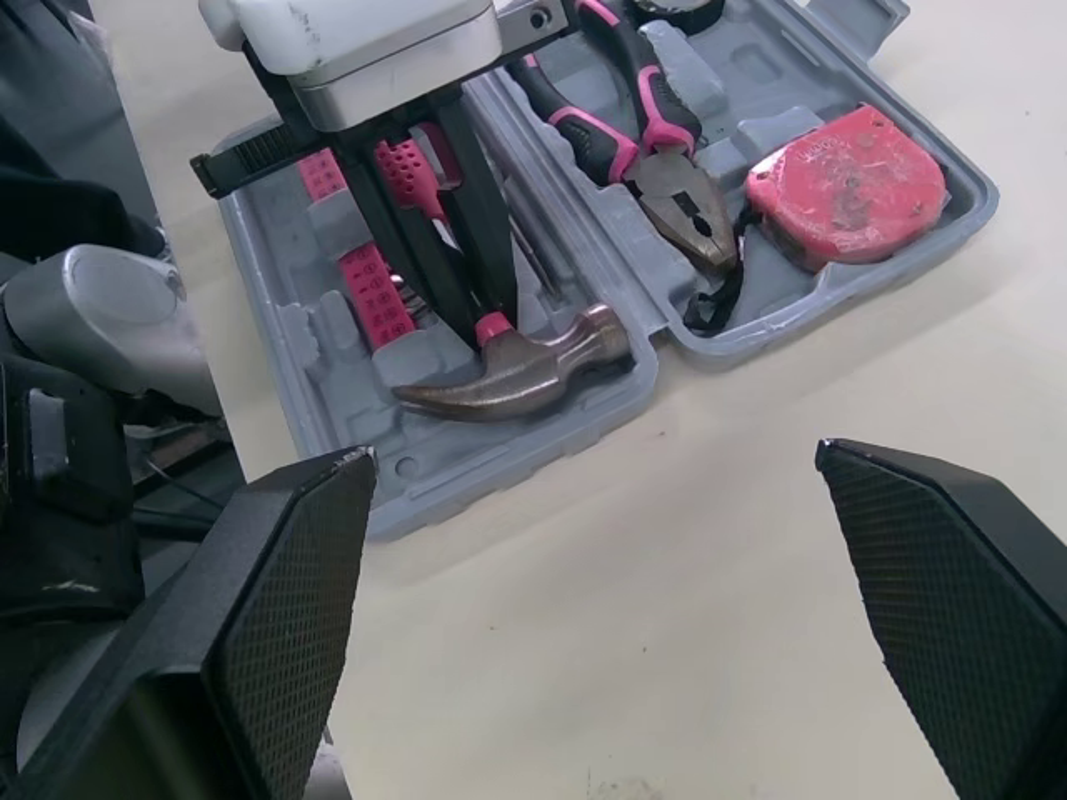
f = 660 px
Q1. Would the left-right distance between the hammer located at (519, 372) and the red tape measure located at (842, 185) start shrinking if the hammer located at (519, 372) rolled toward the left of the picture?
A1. no

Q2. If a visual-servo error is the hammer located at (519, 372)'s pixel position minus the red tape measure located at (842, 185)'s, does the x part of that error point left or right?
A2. left

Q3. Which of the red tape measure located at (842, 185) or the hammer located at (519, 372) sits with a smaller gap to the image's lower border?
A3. the hammer

